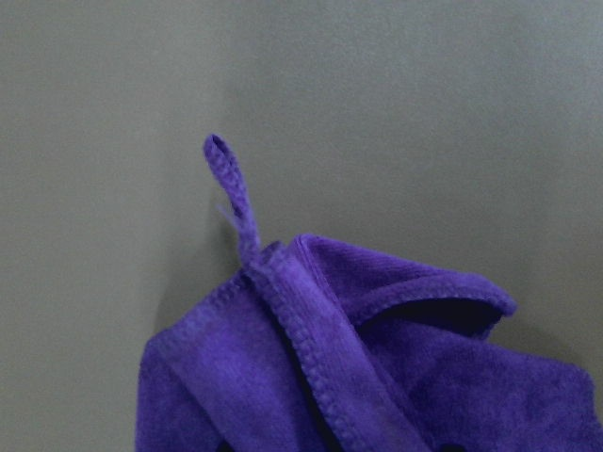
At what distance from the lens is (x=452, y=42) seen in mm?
165

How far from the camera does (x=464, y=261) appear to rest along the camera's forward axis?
0.558 ft

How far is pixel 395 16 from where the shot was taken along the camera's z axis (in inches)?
6.50

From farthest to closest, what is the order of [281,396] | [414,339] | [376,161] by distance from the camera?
[376,161] > [414,339] > [281,396]

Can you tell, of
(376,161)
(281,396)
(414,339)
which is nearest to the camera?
(281,396)

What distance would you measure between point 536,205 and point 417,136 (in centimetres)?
5.3

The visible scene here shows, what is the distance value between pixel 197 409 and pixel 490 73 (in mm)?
156

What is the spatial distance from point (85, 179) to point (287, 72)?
9.1 cm

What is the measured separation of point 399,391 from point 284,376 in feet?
0.14

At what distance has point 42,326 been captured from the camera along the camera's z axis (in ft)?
0.59

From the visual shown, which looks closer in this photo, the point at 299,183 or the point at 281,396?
the point at 281,396

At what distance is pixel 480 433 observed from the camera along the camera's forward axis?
0.476 ft

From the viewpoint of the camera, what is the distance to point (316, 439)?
12.6 centimetres

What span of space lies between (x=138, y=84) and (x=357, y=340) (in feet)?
0.42

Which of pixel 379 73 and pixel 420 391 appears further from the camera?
pixel 379 73

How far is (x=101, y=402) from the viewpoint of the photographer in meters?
0.18

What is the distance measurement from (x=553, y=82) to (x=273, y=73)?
0.11m

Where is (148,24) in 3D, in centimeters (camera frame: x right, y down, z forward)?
(-6.0, -7.8, 16.9)

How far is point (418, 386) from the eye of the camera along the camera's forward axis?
14.6 centimetres

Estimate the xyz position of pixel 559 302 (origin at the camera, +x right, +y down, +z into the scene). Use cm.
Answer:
(10.0, 3.1, 17.0)

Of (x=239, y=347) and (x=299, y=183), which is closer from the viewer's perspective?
(x=239, y=347)

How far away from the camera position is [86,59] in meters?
0.17

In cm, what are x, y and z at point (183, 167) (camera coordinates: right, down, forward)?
(-4.7, -2.3, 17.2)
